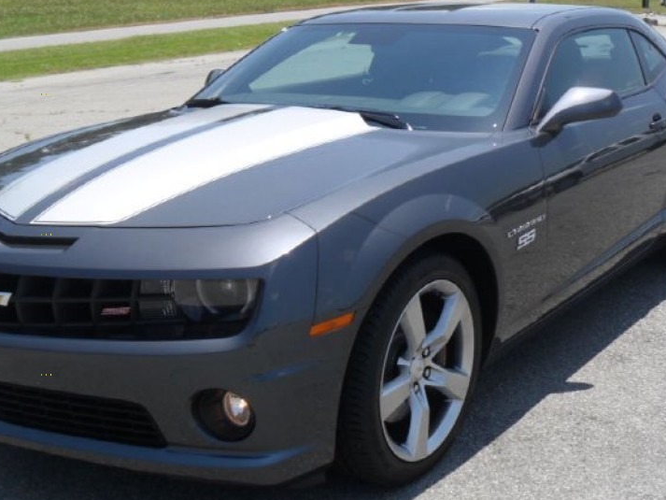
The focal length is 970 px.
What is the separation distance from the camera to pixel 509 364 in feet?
13.3

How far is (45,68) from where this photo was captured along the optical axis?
17960 mm

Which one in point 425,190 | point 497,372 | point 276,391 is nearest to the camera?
point 276,391

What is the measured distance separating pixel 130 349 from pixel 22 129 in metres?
9.03

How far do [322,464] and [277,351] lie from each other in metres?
0.40

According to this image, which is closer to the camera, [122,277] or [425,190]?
[122,277]

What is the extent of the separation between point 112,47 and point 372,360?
20.5m

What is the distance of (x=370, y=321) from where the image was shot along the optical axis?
2.75 metres

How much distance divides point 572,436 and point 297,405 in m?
1.24

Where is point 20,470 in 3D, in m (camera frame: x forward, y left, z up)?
(3.12, 1.01, -0.71)

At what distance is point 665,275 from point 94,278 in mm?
3668

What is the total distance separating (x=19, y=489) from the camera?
3.01 meters

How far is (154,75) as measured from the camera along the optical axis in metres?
17.1

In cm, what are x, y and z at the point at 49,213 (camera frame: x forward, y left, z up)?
(284, 83, 11)

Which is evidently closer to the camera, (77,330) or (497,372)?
(77,330)

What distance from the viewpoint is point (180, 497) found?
299 cm

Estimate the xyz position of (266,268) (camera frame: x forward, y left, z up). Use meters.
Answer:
(2.50, 0.17, -0.05)

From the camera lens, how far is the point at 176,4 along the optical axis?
41263 mm

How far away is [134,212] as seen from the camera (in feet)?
9.09

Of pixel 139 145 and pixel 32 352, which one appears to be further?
pixel 139 145

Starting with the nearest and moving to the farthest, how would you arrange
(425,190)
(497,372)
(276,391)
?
(276,391)
(425,190)
(497,372)

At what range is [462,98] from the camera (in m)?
3.74

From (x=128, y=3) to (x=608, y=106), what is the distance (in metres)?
40.0
